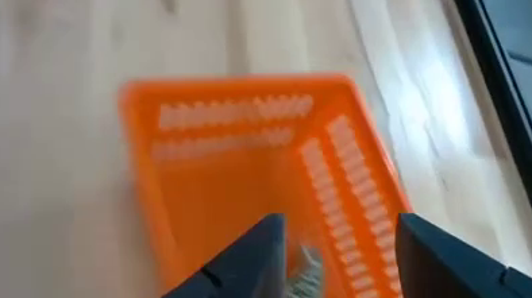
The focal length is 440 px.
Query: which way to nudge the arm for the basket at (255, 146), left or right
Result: Left.
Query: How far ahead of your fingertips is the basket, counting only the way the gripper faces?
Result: Roughly 4.8 in.
